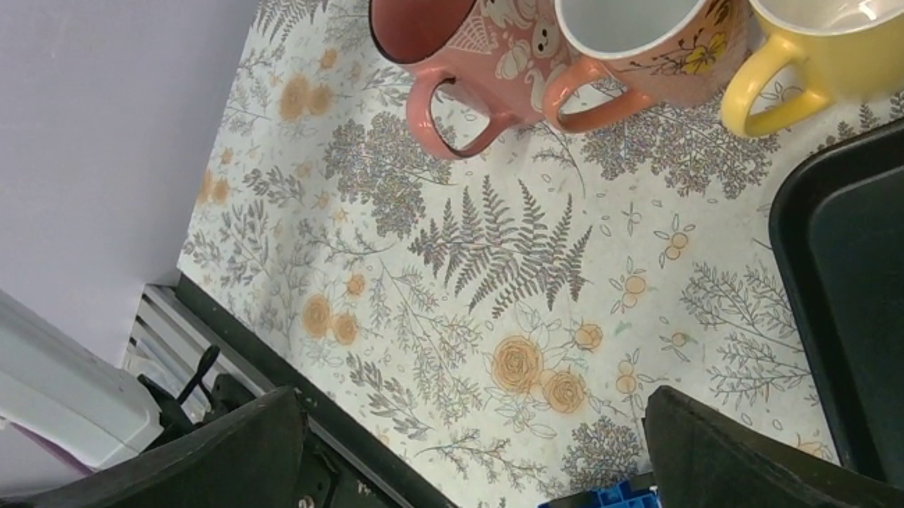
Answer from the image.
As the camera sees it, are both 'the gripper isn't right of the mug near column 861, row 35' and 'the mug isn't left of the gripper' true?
yes
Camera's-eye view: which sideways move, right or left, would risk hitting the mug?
right
